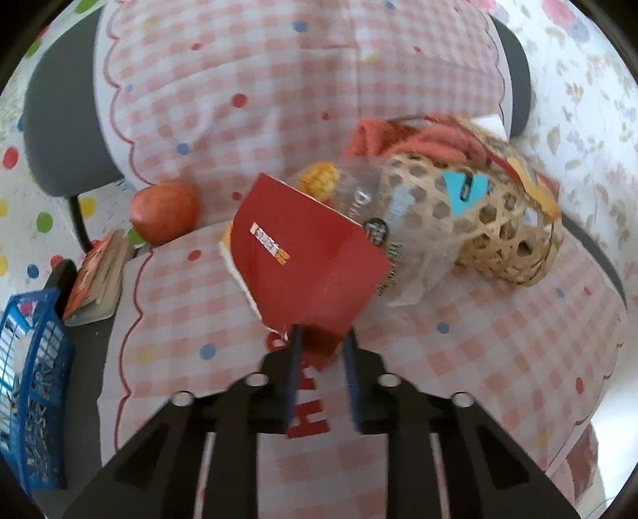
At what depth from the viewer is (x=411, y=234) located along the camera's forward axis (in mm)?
137

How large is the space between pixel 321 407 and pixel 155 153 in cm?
27.8

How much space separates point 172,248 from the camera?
0.700 feet

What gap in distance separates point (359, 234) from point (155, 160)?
247 mm

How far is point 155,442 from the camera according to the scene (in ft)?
0.146

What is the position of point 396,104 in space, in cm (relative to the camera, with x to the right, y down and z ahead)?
(9.1, -20.2, 23.7)

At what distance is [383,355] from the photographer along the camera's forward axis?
0.128m

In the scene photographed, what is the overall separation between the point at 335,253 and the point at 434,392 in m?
0.090

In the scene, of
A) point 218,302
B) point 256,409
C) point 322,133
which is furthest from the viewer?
point 322,133

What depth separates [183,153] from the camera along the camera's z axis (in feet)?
0.690

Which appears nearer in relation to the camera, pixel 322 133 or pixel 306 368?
pixel 306 368

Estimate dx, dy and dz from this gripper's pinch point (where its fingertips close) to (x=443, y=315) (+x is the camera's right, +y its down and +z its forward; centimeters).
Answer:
(8.2, -0.6, 1.8)

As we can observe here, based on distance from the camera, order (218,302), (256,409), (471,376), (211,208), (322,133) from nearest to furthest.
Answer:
1. (256,409)
2. (471,376)
3. (218,302)
4. (322,133)
5. (211,208)

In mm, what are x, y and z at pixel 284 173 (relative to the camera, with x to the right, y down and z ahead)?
(-40, -109, 255)

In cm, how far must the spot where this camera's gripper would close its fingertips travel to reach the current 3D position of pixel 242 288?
7.4

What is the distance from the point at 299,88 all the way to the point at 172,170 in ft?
0.531

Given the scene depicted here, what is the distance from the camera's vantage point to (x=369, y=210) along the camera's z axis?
13.9 centimetres

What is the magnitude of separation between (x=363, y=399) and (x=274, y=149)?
24.2 centimetres

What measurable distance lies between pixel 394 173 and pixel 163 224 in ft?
0.713

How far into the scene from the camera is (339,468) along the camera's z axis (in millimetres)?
90

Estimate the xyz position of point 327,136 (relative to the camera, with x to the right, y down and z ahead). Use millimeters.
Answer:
(7, -153, 248)

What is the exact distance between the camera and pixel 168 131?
184 mm

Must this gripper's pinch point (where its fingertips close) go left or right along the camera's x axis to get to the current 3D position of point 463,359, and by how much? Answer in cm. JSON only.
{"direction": "right", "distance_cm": 8.5}

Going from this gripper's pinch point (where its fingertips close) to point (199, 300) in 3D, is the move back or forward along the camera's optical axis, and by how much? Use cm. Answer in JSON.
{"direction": "forward", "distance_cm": 3.8}

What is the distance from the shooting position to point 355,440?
0.324ft

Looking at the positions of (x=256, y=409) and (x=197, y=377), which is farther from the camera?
(x=197, y=377)
